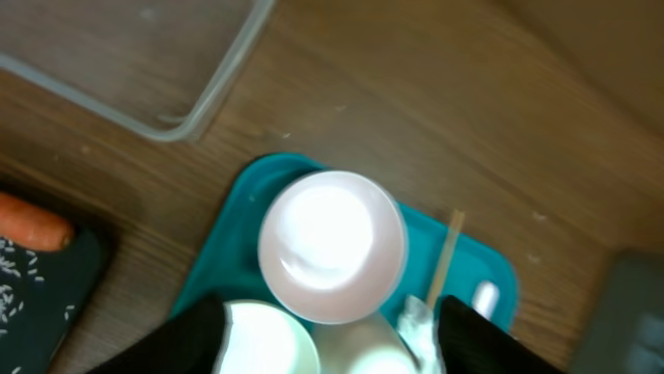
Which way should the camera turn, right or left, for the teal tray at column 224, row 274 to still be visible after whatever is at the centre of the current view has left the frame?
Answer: left
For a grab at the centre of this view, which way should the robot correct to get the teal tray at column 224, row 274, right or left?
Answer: left
